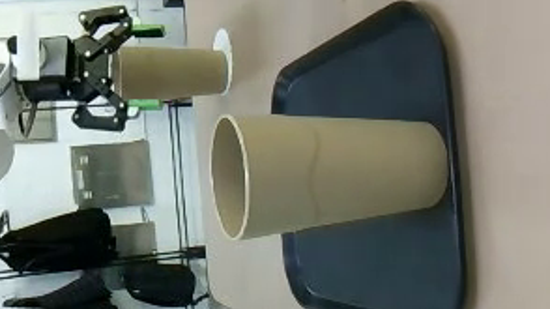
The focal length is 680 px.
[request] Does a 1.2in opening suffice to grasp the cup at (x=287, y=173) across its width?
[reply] nope
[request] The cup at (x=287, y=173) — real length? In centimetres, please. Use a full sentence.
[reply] Measured end to end, the cup at (x=287, y=173) is approximately 17.3cm.
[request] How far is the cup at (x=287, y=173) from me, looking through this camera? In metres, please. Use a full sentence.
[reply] The z-distance from the camera to the cup at (x=287, y=173) is 0.427m.
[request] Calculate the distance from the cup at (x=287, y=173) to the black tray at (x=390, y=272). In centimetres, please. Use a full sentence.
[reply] Going straight from the cup at (x=287, y=173) to the black tray at (x=390, y=272) covers 19.5cm.
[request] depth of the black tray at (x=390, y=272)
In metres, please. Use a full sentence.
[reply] The black tray at (x=390, y=272) lies at roughly 0.582m from the camera.
